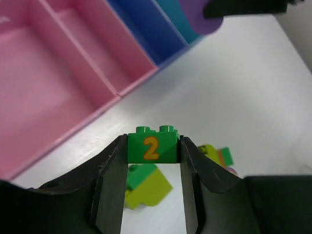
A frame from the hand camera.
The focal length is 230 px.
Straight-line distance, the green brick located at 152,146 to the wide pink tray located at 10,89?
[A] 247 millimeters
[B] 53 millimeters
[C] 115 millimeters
A
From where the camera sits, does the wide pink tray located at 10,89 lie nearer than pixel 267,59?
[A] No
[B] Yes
B
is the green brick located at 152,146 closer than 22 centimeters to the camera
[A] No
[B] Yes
B
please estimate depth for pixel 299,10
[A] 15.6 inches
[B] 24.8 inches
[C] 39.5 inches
B
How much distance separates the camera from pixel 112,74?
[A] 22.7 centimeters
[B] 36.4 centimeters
B
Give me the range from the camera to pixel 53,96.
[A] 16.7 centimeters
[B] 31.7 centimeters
B
